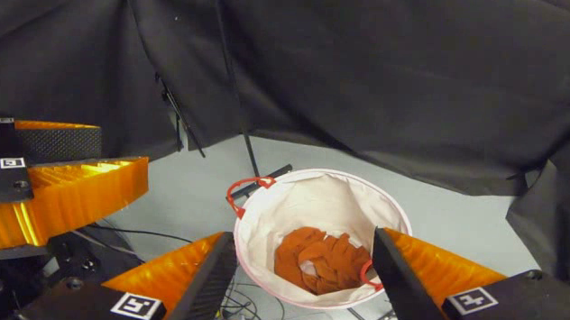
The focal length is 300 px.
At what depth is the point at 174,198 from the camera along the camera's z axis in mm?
1267

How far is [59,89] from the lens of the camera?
790mm

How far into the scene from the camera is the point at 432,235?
40.48 inches

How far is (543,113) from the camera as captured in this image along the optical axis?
0.663 m

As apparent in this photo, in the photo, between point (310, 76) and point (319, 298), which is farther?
point (310, 76)

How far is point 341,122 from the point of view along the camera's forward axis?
3.528 ft

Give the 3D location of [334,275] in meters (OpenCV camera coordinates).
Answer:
(0.147, 0.423, 0.843)

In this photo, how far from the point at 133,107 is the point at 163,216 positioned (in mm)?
562

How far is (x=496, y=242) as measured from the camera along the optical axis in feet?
3.088

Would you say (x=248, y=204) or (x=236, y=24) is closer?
(x=248, y=204)

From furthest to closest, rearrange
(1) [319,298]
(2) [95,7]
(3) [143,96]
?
(3) [143,96]
(2) [95,7]
(1) [319,298]

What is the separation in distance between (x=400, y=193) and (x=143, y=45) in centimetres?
126.7

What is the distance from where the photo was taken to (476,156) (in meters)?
0.961

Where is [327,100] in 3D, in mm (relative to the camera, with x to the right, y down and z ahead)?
(154, -239, 999)

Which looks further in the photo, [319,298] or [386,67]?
[386,67]

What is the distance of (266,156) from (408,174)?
0.655 meters

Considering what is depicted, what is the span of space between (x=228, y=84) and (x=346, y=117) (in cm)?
55.8

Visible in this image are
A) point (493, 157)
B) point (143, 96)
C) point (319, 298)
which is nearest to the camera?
point (319, 298)

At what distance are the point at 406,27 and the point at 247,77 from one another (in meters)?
0.661

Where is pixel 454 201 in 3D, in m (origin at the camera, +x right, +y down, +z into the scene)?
(0.724, 0.238, 1.096)

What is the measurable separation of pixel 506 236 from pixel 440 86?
839 mm

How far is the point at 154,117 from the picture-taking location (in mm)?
1249

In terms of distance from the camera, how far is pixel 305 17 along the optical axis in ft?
2.399
